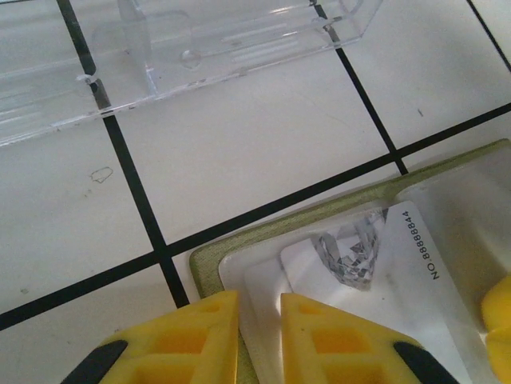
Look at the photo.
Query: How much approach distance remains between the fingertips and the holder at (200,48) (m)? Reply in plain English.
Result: 0.061m forward.
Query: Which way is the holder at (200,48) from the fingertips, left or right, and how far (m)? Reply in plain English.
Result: Approximately 0.022m left.
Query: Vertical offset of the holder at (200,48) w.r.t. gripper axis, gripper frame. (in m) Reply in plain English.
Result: Move 0.069m up.
